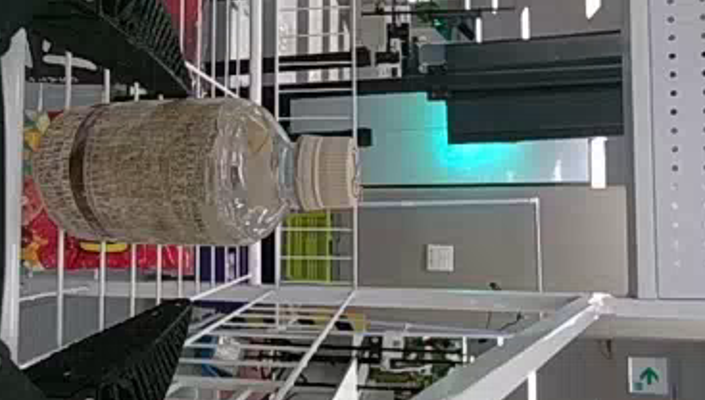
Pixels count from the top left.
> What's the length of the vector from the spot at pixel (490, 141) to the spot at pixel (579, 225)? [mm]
It's about 829 millimetres.
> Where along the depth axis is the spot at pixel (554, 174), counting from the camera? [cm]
Estimated at 193.3 centimetres.
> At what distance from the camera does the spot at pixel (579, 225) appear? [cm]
Roughly 189.6 centimetres from the viewpoint.
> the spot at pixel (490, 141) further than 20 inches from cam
Yes
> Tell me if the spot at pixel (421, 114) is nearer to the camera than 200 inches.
Yes
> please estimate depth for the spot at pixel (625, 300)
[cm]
The depth is 35.3 centimetres.
